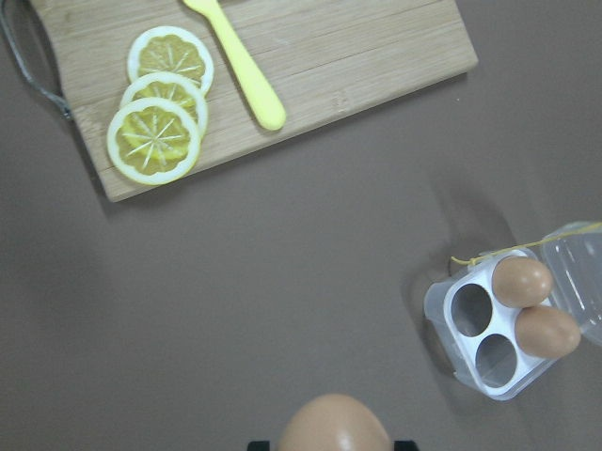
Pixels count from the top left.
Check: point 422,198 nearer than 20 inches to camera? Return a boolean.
True
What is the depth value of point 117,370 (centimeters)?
About 29.7 centimeters from the camera.
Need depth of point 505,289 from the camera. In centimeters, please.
Somewhere near 34.8 centimeters.
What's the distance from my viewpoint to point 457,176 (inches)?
Approximately 15.5 inches.
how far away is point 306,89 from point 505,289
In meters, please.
The distance is about 0.223 meters.
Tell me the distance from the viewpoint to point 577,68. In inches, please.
17.8 inches or so.
